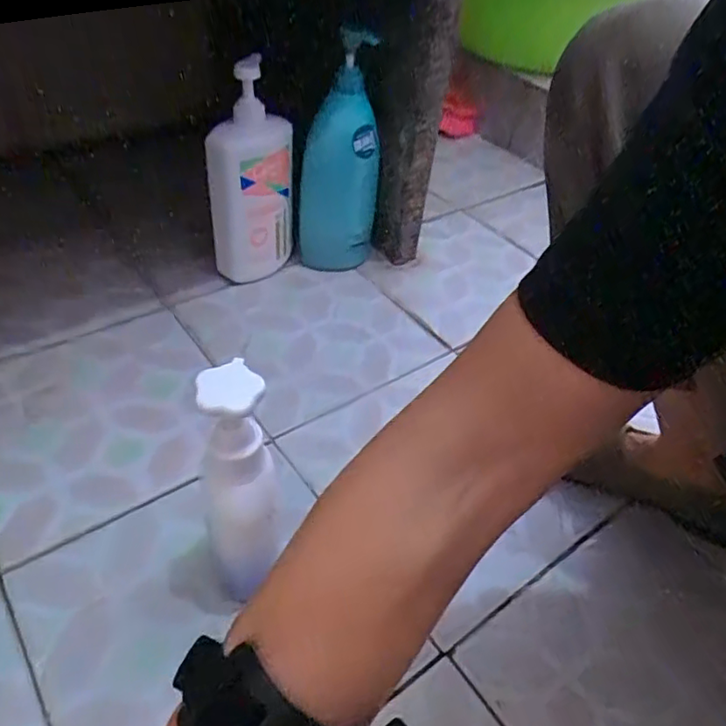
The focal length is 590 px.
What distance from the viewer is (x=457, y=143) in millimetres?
912

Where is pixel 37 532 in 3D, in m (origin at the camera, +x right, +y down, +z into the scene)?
(-0.268, 0.139, 0.486)

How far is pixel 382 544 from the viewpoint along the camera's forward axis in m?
0.228

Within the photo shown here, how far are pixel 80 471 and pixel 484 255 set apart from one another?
0.555m

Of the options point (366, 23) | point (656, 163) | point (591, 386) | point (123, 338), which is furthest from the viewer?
point (123, 338)

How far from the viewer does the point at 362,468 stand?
245 millimetres

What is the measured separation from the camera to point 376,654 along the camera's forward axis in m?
0.226

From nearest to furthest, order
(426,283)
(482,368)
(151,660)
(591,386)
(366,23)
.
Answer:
1. (591,386)
2. (482,368)
3. (151,660)
4. (366,23)
5. (426,283)

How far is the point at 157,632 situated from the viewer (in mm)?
444

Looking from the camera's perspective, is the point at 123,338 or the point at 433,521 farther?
the point at 123,338

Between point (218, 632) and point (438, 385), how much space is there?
12.28 inches

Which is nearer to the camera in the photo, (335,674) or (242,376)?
(335,674)

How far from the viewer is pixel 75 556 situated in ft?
1.557

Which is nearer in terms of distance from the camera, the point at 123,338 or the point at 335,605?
the point at 335,605

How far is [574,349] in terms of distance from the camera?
0.394 meters

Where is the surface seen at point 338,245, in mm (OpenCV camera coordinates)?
(-31, -147, 736)

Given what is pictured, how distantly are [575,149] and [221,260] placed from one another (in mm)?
437

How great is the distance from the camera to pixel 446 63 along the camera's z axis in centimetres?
63.2

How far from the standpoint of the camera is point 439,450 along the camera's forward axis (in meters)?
0.238

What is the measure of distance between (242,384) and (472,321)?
42.6 centimetres

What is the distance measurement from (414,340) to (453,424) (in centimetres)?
45.0

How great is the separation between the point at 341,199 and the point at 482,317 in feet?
0.730

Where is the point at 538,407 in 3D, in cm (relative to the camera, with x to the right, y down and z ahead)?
(6.6, 1.7, 22.2)
